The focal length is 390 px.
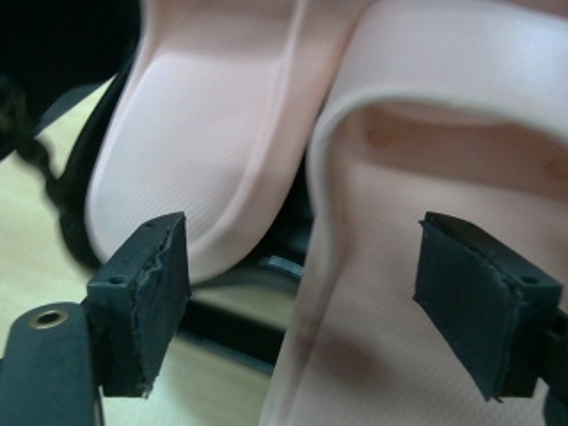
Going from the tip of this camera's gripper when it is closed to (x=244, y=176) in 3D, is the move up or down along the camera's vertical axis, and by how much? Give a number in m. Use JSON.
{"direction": "up", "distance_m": 0.021}

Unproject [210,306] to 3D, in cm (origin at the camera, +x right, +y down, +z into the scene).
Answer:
(-5.3, 6.6, 27.3)

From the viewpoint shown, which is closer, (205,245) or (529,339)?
(529,339)

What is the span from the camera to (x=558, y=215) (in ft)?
0.516

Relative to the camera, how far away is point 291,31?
169 millimetres

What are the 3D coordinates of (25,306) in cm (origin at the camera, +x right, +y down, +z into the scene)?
(-20.2, 7.3, 29.3)

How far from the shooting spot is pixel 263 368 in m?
0.242

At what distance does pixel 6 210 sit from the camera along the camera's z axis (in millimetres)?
370

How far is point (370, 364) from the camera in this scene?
0.149 metres

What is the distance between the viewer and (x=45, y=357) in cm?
5.6

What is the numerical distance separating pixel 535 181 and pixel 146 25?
192 mm

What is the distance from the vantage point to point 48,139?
17.75 inches

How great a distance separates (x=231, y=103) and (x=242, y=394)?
17.5 cm

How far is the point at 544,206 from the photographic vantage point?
160 mm

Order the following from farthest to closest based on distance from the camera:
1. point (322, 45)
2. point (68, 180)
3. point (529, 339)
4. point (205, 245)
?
1. point (68, 180)
2. point (322, 45)
3. point (205, 245)
4. point (529, 339)

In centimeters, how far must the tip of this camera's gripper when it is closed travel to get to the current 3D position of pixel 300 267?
5.9

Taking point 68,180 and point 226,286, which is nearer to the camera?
point 226,286

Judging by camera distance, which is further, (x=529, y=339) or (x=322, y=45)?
(x=322, y=45)

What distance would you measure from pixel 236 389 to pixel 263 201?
14.5 centimetres

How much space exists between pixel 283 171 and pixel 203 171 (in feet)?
0.108

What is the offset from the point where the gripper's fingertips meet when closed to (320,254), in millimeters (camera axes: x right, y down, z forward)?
(10, 11, 47)

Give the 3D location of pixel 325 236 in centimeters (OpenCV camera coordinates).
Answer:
(1.7, 1.0, 15.9)

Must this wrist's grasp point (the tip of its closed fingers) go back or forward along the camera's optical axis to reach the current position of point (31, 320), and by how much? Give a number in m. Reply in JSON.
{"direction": "back", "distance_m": 0.048}

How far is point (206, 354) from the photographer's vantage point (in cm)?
25.7

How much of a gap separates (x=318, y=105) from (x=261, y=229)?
5.9 centimetres

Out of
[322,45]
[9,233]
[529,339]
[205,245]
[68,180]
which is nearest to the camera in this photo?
[529,339]

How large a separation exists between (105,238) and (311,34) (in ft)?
0.412
